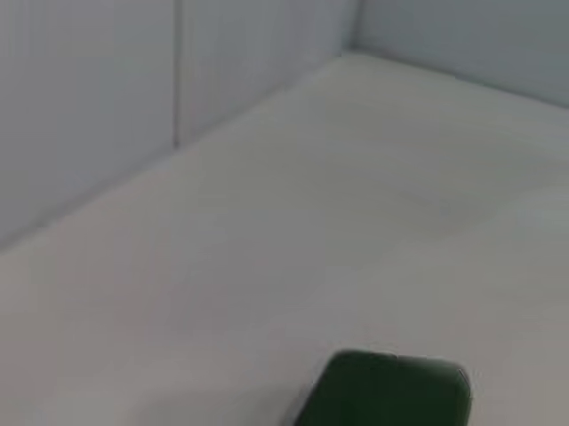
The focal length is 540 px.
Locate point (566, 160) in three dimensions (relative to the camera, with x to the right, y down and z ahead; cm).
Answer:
(29.0, -5.6, 55.2)

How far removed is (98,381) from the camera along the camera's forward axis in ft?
0.919

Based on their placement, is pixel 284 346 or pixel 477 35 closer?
pixel 284 346

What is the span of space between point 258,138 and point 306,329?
0.239 meters

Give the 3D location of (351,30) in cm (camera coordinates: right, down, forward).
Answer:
(9.8, -24.9, 73.3)

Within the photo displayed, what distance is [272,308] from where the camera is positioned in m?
0.337

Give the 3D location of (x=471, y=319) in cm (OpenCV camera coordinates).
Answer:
(12.4, 6.7, 35.1)

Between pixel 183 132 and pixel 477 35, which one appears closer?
pixel 183 132

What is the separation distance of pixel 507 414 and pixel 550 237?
0.192 m

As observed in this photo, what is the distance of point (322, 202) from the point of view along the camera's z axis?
439mm

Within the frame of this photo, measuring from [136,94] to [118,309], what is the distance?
0.529 ft

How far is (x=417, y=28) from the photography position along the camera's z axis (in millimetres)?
706

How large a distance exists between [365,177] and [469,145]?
14.3 cm

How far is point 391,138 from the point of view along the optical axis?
546 mm

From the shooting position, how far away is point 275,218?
41.3 cm

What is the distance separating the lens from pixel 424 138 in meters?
0.552

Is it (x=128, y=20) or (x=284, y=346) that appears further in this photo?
(x=128, y=20)

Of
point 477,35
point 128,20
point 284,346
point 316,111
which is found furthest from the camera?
point 477,35

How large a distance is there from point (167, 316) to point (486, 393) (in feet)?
0.613

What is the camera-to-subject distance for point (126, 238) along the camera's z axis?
1.224ft

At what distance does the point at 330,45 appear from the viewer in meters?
0.677

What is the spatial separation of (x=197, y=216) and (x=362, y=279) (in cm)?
12.9

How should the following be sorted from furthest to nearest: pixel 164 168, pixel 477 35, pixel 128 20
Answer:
pixel 477 35
pixel 164 168
pixel 128 20
